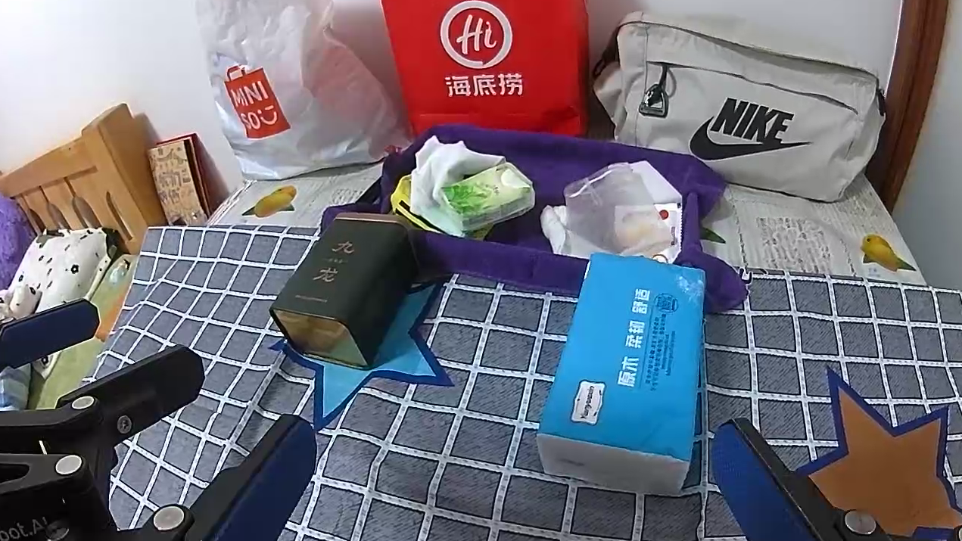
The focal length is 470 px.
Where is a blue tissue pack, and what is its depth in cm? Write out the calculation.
Position in the image: (627, 369)
Endpoints: (560, 359), (704, 390)
Apparent span = √((704 - 560)² + (390 - 359)²) = 147 px
Actual span ≈ 9.0 cm
Distance from the camera = focal length × actual span / apparent span = 470 × 9.0 / 147 = 28.8 cm
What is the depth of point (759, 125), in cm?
44.2
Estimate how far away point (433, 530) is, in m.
0.260
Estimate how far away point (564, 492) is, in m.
0.270
